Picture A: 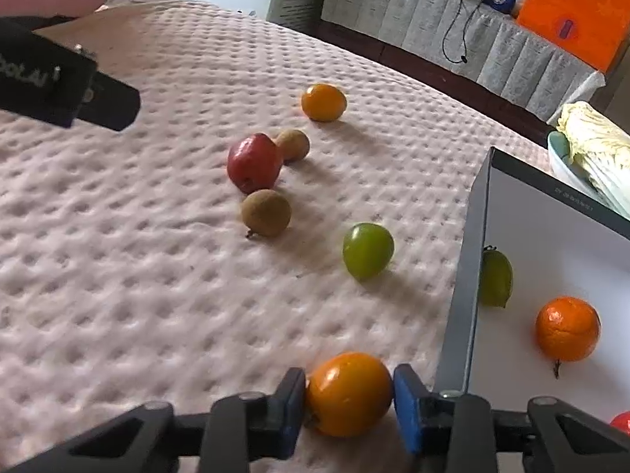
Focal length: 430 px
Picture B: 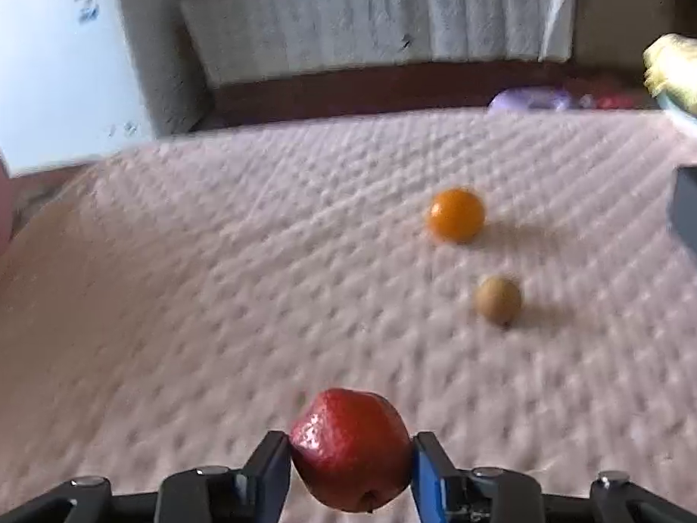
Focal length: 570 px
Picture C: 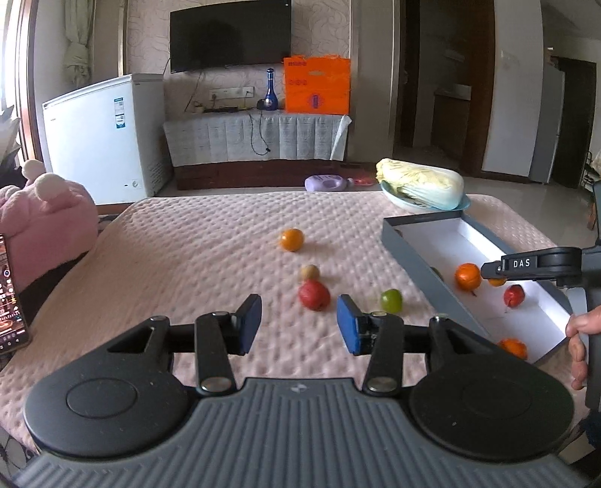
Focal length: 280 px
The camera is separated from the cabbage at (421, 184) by 20.8 inches.
